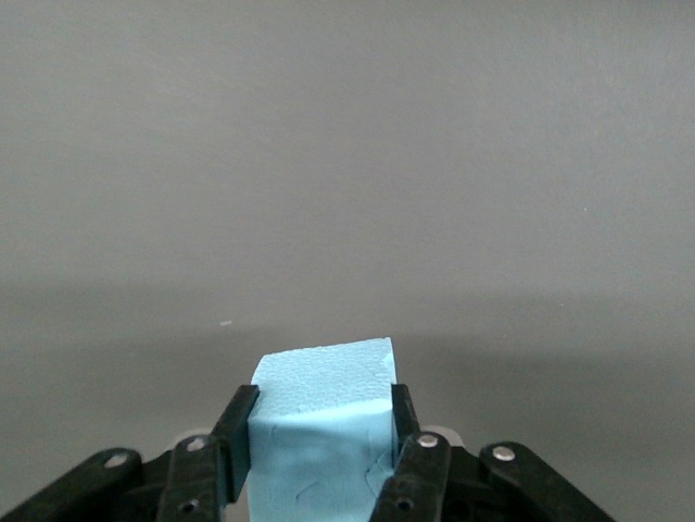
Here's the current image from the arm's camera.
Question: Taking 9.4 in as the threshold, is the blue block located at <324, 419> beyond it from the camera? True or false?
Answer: False

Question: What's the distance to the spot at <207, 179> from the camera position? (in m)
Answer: 0.331

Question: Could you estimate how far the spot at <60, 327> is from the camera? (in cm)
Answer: 35.0

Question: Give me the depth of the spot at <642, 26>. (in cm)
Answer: 31.7

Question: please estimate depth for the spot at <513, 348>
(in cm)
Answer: 36.1

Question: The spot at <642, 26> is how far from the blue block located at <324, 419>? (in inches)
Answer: 14.7

